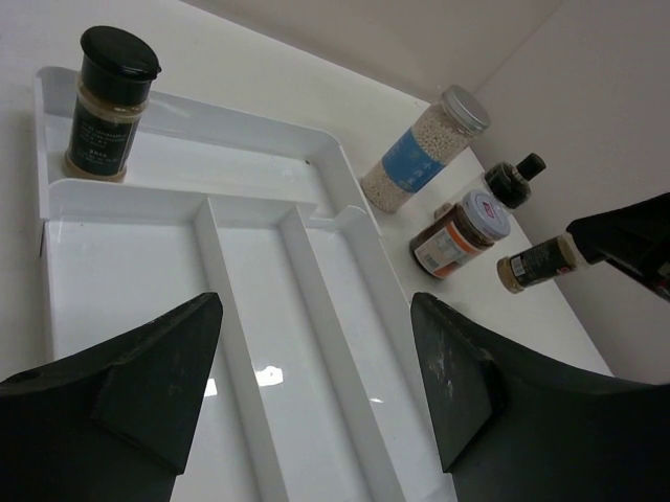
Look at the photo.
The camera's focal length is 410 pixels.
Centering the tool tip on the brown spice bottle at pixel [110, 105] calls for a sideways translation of 0.123 m to the left.
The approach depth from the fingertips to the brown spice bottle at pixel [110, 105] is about 0.138 m.
